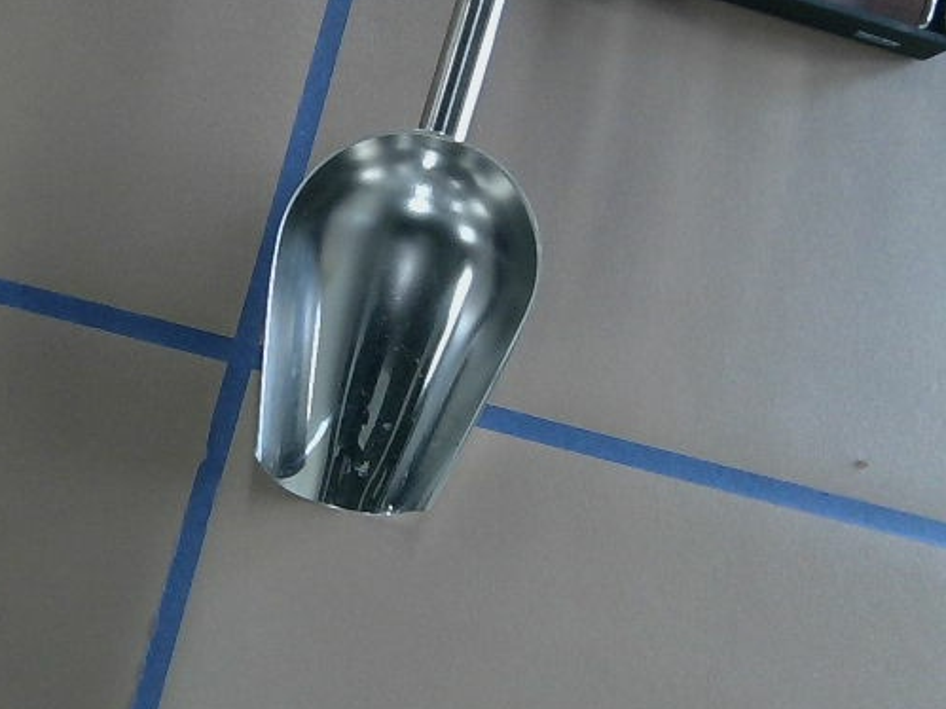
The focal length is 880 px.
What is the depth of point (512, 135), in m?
0.368
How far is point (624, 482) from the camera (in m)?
0.354
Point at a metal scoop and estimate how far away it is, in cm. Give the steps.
Location: (404, 272)
Edges: (308, 179), (531, 216)
Size in the image = √((531 - 308)² + (216 - 179)²) = 226 px
Actual size ≈ 8.2 cm
Depth = focal length · actual size / size in the image = 880 · 8.2 / 226 = 31.9 cm
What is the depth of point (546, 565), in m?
0.348
